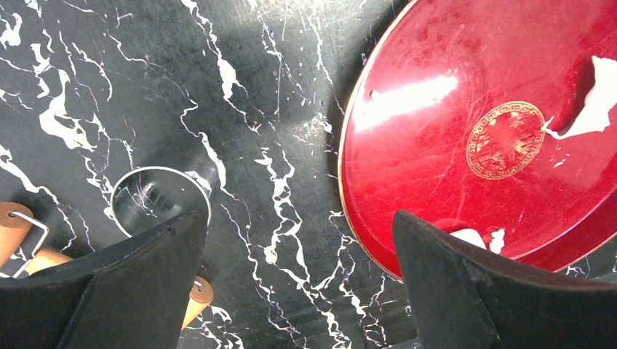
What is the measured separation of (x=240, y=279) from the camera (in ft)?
0.997

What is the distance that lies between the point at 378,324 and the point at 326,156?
0.216 metres

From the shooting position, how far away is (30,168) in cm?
23.6

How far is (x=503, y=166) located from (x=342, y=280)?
184 mm

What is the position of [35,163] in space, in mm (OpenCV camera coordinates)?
(-203, -10, 235)

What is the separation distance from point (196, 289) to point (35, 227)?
14.2 cm

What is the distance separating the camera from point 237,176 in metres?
0.258

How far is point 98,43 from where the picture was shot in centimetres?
20.6

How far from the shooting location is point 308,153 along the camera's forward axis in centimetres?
25.6

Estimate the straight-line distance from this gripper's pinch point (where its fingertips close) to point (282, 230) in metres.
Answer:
0.140

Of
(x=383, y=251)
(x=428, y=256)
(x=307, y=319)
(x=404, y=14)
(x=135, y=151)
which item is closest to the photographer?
(x=428, y=256)

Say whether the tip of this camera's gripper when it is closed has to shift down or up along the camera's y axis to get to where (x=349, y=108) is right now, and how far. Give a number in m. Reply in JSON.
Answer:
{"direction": "up", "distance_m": 0.065}

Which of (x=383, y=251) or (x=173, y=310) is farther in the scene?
(x=383, y=251)

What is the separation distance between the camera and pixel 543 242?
32.1 centimetres

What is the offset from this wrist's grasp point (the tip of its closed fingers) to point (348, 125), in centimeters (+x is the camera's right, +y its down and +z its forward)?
(3.8, -5.8, 9.4)

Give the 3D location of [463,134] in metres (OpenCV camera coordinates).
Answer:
(0.133, -0.036, 0.259)

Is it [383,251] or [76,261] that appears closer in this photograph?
[76,261]

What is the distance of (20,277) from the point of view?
10.70 inches

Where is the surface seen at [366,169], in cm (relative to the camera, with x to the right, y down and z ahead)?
(5.3, -0.6, 26.4)

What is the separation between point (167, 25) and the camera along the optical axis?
20.7cm

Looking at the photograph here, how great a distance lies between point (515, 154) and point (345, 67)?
0.561ft

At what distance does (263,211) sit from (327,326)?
0.541 feet

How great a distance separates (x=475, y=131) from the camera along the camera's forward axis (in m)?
0.259

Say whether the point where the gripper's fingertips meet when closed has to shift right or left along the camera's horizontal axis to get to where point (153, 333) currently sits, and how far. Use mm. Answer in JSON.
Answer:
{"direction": "left", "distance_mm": 45}

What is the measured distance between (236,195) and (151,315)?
171 mm

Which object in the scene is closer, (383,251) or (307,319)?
(383,251)

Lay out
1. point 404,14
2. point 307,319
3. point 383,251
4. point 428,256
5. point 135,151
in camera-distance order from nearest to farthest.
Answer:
point 428,256
point 404,14
point 135,151
point 383,251
point 307,319
